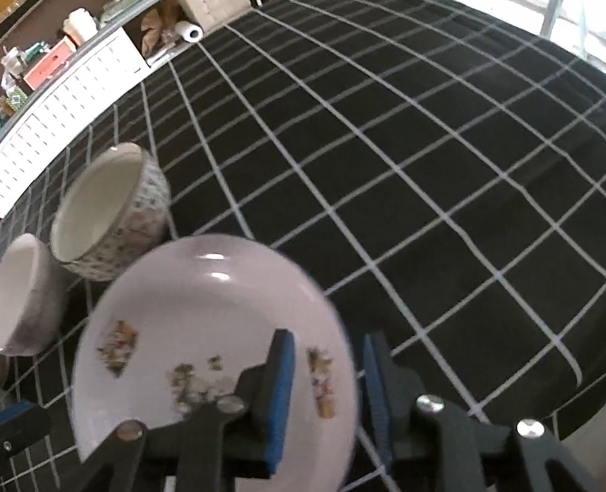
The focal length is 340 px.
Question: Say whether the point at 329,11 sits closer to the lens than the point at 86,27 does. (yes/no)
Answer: yes

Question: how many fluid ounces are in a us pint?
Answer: there are 16 us fluid ounces in a us pint.

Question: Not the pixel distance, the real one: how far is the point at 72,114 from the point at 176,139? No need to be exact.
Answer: about 148 cm

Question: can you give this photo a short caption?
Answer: gripper over a plate on checked cloth

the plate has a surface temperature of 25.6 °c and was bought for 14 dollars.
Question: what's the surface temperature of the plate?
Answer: 25.6 °c

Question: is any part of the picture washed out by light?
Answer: yeah, the top right corner is very bright and washed out.

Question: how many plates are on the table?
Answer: just one

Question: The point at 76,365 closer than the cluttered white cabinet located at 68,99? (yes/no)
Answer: yes

